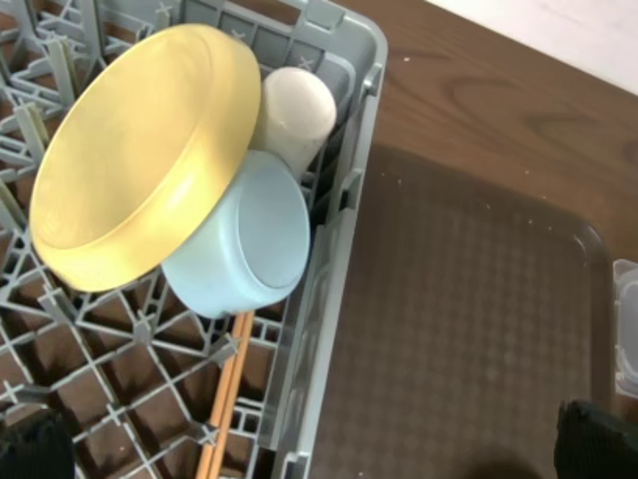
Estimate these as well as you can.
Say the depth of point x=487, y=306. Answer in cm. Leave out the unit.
47.0

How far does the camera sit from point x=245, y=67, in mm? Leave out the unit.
276

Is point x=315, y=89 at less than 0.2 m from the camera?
nope

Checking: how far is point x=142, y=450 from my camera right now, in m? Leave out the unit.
0.336

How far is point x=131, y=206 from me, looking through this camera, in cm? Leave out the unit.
25.4

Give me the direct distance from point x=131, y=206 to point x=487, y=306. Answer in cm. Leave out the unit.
33.9

